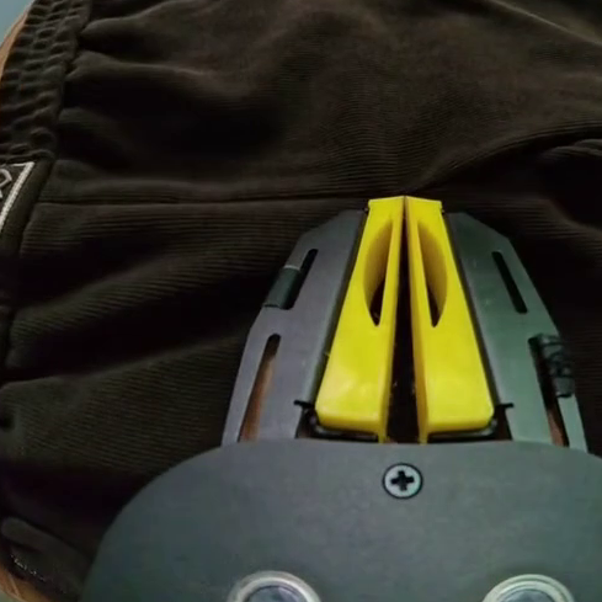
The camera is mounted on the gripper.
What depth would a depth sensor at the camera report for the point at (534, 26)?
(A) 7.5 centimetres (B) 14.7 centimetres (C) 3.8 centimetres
B

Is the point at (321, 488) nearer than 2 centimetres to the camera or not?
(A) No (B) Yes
A

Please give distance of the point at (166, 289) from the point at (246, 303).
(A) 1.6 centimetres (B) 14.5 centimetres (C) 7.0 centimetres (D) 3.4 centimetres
D

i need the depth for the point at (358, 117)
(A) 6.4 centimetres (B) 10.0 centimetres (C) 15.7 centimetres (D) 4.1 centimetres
C

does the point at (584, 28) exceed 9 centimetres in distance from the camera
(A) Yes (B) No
A

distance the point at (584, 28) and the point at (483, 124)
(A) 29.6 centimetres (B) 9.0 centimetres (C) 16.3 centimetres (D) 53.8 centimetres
C

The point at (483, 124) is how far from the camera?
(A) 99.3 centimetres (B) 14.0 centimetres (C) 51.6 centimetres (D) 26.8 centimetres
B

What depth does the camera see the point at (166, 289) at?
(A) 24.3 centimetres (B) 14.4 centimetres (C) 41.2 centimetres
B

